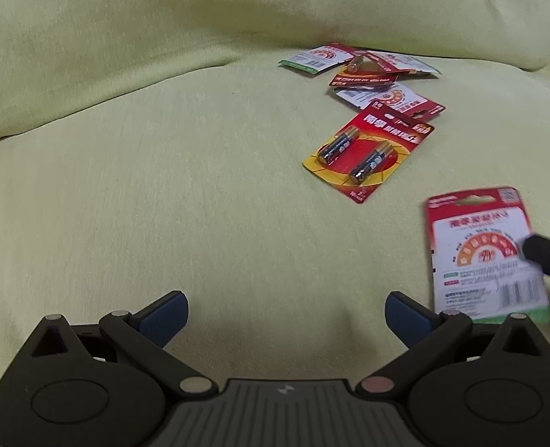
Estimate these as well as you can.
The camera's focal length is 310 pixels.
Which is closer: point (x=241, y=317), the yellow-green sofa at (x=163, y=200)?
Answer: point (x=241, y=317)
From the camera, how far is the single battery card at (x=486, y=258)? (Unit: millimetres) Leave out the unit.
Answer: 165
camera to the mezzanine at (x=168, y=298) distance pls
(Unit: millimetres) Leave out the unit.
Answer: no mezzanine in view
